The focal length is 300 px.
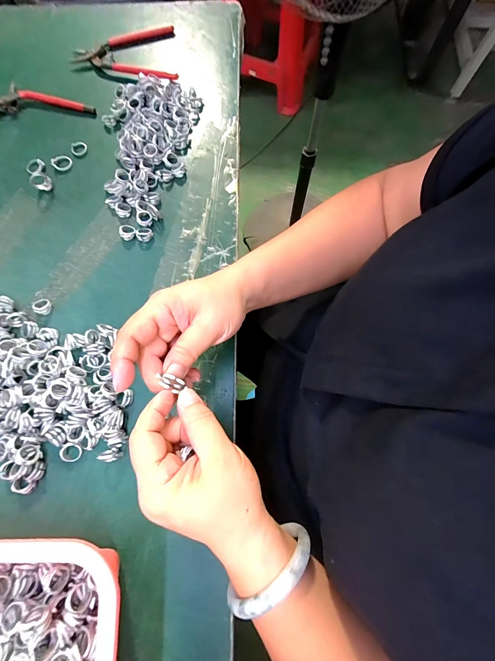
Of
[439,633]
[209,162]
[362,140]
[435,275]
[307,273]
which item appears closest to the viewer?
[439,633]

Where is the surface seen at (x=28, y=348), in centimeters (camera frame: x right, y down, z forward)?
(-21.7, 1.7, 29.4)

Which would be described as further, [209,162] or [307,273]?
[209,162]

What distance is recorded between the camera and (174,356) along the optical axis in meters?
0.229

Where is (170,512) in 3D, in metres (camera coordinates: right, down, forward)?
(-0.045, 0.107, 0.175)

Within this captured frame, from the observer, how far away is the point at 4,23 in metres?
0.443

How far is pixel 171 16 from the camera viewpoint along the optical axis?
1.439 feet

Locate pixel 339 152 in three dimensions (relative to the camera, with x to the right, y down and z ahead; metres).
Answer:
(0.401, -0.777, 1.294)

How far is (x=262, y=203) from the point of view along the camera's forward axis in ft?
3.808

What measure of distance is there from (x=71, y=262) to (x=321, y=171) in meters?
1.251

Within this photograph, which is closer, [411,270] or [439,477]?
[439,477]

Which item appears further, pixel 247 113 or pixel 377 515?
pixel 247 113

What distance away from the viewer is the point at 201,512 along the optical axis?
0.581ft

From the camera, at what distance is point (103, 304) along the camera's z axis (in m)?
0.322

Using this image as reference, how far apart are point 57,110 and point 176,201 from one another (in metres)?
0.226

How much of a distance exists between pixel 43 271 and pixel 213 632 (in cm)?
38.6

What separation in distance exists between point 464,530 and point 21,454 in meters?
0.330

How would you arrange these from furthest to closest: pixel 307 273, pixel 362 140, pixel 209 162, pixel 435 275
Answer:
pixel 362 140
pixel 209 162
pixel 307 273
pixel 435 275

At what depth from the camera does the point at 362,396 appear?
0.202 meters

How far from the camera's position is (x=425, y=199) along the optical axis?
0.782 ft

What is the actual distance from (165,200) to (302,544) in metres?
0.369

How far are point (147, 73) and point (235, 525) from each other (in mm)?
528

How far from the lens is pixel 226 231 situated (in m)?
0.347
